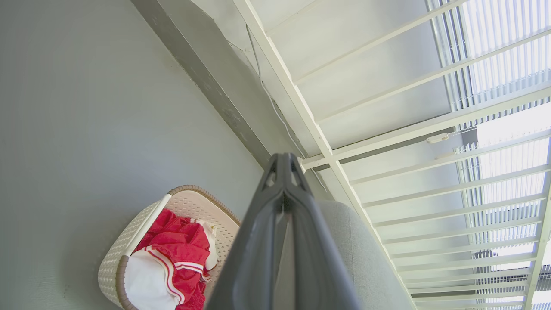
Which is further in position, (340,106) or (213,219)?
(340,106)

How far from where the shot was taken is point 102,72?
0.46 metres

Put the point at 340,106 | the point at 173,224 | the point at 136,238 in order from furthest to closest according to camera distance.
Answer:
the point at 340,106 > the point at 173,224 > the point at 136,238

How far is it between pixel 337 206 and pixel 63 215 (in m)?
0.67

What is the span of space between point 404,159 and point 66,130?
128.6 centimetres

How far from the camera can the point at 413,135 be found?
2.672 ft

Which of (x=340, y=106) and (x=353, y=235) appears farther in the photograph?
(x=340, y=106)

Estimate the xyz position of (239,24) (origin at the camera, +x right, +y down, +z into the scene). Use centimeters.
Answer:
(-13.8, -48.1, 81.2)

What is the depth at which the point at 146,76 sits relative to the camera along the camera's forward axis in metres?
0.55

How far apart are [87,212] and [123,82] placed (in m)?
0.30

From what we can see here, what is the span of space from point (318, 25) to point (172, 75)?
1.971 feet

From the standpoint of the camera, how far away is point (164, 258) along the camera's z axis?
1.286 ft

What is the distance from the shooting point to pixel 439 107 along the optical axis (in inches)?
35.92

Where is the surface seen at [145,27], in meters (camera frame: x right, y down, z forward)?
(-0.375, -0.348, 0.594)

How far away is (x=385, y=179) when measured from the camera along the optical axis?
1.06m

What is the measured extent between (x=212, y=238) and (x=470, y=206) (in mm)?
1210

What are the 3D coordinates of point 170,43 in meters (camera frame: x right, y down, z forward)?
(-0.319, -0.319, 0.632)

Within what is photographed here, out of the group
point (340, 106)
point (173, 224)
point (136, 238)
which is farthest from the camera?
point (340, 106)

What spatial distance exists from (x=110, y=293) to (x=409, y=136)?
962mm

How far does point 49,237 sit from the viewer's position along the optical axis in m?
0.31

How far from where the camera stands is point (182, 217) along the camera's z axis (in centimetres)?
48.5

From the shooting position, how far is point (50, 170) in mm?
339

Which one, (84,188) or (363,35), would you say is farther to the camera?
(363,35)
